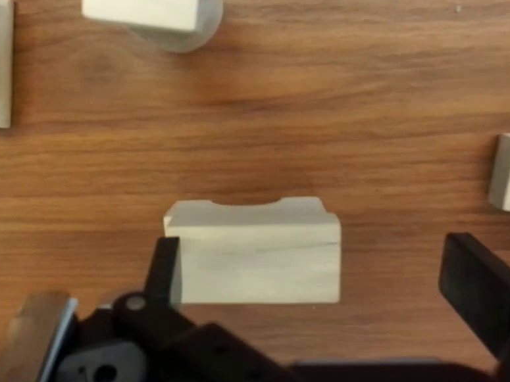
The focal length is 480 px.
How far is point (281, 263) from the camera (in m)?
0.172
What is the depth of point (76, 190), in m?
0.216
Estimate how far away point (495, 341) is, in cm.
13.1
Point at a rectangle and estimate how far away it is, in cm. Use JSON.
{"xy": [262, 267], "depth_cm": 17.3}
